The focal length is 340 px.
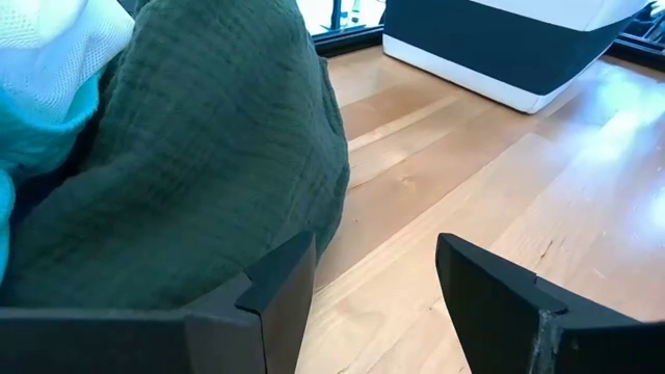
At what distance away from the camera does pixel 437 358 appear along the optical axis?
171mm

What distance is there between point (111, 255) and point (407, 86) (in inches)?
13.94

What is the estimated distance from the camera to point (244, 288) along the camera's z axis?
6.8cm

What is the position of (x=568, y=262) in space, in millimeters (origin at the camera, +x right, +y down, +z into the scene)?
(157, 48, 225)

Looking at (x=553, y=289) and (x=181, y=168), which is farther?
(x=181, y=168)

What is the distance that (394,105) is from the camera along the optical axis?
1.176 ft

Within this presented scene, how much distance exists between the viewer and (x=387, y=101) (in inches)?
14.36

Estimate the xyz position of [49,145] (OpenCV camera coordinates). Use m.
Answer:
(-0.090, -0.014, 0.105)

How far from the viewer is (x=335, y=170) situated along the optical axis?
178 mm

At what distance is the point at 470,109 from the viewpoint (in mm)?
369

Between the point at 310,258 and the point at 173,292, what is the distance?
0.202 feet

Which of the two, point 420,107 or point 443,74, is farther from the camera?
point 443,74

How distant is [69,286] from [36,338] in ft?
0.312

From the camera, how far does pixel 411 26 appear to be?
41.0cm

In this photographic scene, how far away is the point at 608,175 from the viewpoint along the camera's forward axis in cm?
30.3

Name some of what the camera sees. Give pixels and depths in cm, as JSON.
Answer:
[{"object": "dark green garment", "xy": [178, 156], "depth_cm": 12.3}]

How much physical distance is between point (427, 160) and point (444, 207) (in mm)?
56

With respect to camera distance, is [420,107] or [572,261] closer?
[572,261]
